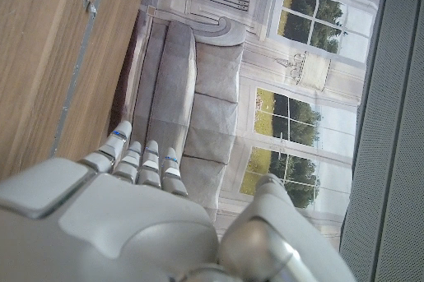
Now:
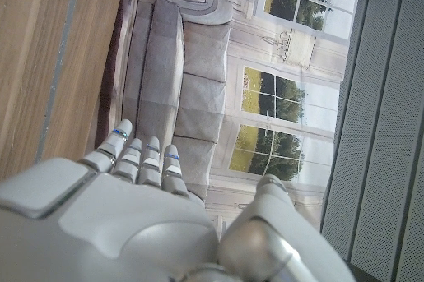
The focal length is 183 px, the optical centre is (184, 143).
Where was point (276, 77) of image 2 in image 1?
[289, 99]
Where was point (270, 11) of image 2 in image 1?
[283, 34]
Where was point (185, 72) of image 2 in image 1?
[197, 92]
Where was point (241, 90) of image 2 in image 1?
[254, 112]
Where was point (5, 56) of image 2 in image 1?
[18, 81]
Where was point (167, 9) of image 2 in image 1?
[181, 30]
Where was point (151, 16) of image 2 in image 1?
[164, 36]
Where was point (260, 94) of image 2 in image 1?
[273, 115]
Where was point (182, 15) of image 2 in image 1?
[195, 36]
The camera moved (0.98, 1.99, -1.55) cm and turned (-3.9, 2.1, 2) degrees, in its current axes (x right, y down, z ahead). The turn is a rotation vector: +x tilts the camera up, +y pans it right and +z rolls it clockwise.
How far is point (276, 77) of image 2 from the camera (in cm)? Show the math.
In image 1: (289, 99)
Lens distortion: small, but non-square pixels can throw off triangulation
Estimated depth ≈ 65.5 cm
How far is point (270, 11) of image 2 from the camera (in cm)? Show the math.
In image 1: (283, 34)
Lens distortion: small, but non-square pixels can throw off triangulation
Estimated depth ≈ 63.9 cm
